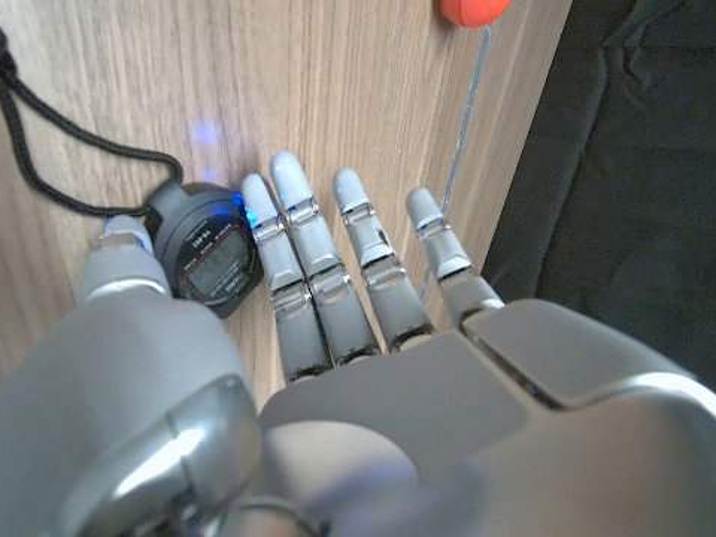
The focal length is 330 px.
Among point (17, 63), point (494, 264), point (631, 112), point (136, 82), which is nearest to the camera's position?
point (17, 63)

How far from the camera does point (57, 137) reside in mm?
103

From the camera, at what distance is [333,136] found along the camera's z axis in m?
0.212

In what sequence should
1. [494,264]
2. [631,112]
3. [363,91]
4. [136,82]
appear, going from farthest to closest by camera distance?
[494,264] > [631,112] > [363,91] > [136,82]

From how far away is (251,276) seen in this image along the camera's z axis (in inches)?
6.39

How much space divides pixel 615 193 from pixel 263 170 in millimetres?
534

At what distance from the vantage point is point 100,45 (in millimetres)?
105

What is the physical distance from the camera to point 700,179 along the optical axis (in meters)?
0.466

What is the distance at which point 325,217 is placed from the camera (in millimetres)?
233

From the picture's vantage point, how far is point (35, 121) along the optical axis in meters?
0.097

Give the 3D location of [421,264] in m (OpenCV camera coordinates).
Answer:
(0.072, -0.004, 0.408)

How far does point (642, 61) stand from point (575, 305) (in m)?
0.317

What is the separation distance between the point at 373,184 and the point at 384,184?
0.015 m

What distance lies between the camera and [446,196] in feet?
1.300

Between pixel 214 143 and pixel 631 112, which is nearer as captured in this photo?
pixel 214 143

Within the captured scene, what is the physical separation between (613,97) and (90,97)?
1.942ft

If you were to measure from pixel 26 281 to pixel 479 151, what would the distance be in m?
0.435

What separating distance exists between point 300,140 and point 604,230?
52.2 centimetres

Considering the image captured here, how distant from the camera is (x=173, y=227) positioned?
0.414 ft

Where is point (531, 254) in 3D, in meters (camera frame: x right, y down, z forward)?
(0.290, -0.021, 0.611)

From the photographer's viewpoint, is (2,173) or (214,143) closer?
(2,173)

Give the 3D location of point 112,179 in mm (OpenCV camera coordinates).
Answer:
(-97, -32, 120)

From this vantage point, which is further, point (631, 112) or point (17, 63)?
point (631, 112)
